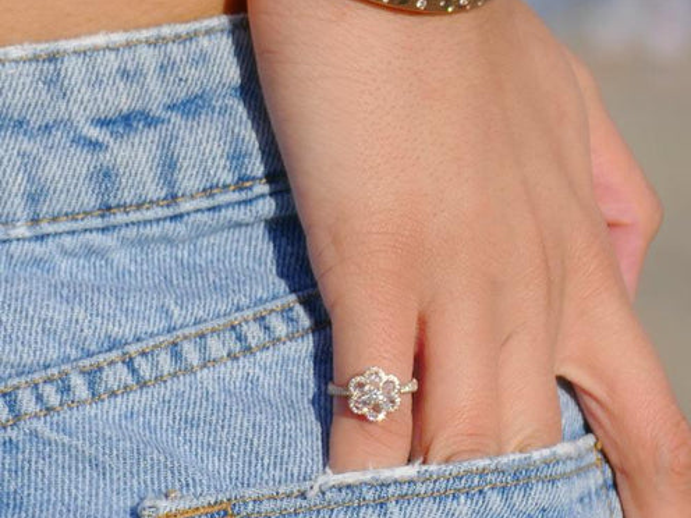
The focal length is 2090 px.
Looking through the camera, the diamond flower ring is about 49.7 centimetres away.
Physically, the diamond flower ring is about 2.1 centimetres in length.
